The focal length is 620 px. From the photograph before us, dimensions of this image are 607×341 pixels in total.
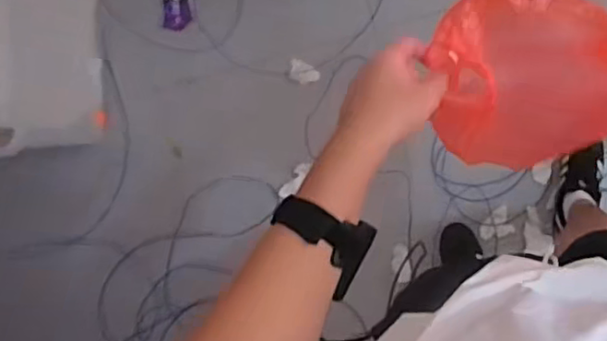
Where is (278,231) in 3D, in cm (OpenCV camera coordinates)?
(-1.6, 4.5, 48.7)

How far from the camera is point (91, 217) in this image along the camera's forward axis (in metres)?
1.74

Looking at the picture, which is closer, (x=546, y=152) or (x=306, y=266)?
(x=306, y=266)

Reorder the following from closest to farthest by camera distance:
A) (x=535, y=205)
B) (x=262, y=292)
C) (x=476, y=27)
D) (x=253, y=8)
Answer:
(x=262, y=292) → (x=476, y=27) → (x=535, y=205) → (x=253, y=8)

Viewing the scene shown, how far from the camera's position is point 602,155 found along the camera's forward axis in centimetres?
140.9

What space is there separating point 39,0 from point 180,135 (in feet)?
1.78

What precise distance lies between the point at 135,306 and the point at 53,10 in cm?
82.8

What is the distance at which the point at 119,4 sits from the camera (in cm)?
179.8

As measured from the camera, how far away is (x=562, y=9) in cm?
55.3

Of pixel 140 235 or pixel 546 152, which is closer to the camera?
pixel 546 152

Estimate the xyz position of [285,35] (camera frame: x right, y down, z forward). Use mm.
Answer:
(-44, -368, 1696)

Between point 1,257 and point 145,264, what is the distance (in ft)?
1.06

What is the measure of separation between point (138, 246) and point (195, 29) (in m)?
0.59

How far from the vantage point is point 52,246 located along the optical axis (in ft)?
5.67

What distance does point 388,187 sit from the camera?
1.55m

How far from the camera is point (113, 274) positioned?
1.78 meters

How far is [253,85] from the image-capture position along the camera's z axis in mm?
1718

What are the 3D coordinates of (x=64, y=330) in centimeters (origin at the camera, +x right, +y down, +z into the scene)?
(-59.0, 39.9, 179.5)

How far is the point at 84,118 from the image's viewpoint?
1.73m

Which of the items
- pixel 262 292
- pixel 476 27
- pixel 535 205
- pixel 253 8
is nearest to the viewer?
pixel 262 292

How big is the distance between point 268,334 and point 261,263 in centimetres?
5.1

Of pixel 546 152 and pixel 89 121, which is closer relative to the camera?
pixel 546 152

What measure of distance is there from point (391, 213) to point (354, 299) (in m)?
0.23
